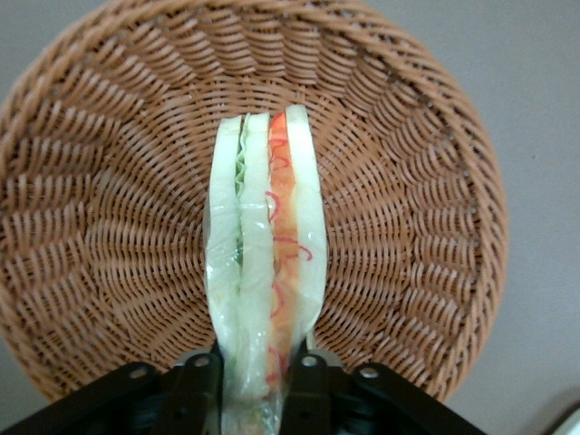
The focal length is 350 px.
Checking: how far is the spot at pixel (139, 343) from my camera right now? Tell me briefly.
The spot at pixel (139, 343) sits about 24.8 centimeters away.
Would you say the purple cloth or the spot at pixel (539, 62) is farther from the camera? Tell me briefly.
I don't see the purple cloth anywhere in the frame.
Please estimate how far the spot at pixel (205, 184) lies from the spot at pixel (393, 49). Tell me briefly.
Roughly 13.3 centimeters.
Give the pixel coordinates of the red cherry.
This image doesn't seem to have a red cherry in it.
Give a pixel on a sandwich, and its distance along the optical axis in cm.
(265, 263), 14.2 centimeters
